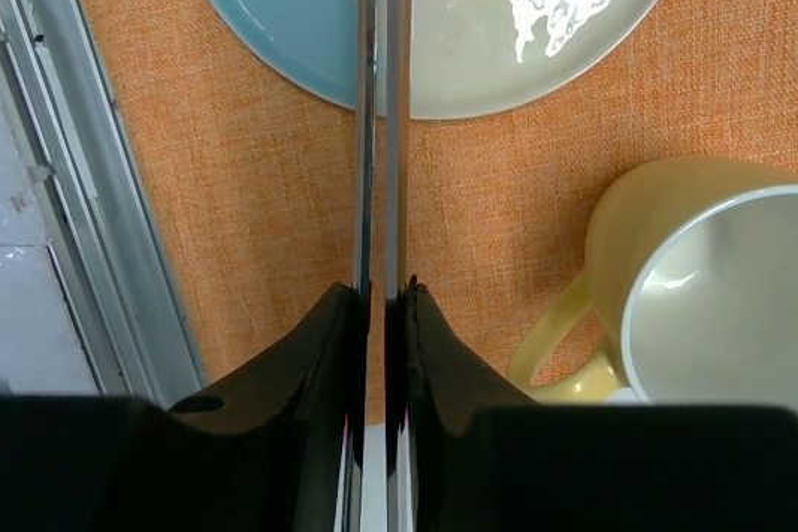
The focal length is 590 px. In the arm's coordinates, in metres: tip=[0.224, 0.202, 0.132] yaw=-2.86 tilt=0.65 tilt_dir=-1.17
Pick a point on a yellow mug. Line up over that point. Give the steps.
Yellow mug: pixel (731, 278)
Where the gripper would land: (414, 207)
Error right in the image ≈ 0.130 m
Error up in the image ≈ -0.022 m
Image right, in the arm's axes = (cos(yaw), sin(yaw)) = (cos(-2.86), sin(-2.86)) = (-0.961, -0.278)
Image up, in the arm's axes = (-sin(yaw), cos(yaw)) = (0.278, -0.961)
Move = error right · image right + error up · image up = 0.130 · (-0.961, -0.278) + (-0.022) · (0.278, -0.961) = (-0.131, -0.015) m
Goal = tip + move = (0.224, 0.202) + (-0.131, -0.015) = (0.093, 0.187) m
Distance to move = √((-0.131)² + (-0.015)²) = 0.132 m
Lined up already (within 0.02 m)? 0.132 ≥ 0.02, so no
